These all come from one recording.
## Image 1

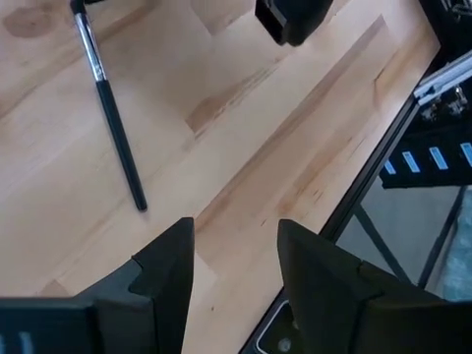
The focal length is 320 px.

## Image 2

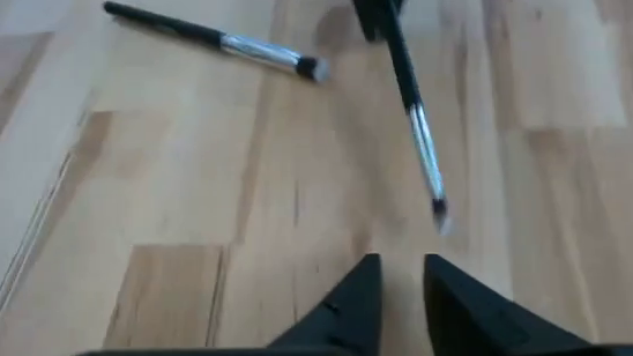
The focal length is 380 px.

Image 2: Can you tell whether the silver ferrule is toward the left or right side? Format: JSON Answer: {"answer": "right"}
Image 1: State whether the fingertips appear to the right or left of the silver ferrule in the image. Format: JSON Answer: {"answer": "right"}
